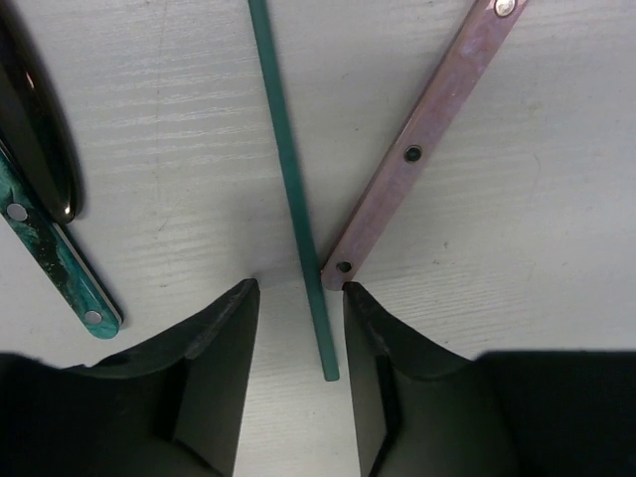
nearer the camera? the spot at 266,384 or the spot at 20,237
(A) the spot at 20,237 (B) the spot at 266,384
A

nearer the camera? the spot at 476,50 or the spot at 543,327
(A) the spot at 476,50 (B) the spot at 543,327
A

nearer the camera? the spot at 579,346 or the green stick seen at 289,169
(A) the green stick seen at 289,169 (B) the spot at 579,346
A

Quick one: depth of the spot at 161,294?
(A) 82 mm (B) 149 mm (C) 45 mm (D) 25 mm
B

Distance of the spot at 285,231 from the lens?
(A) 139 mm (B) 80 mm
A

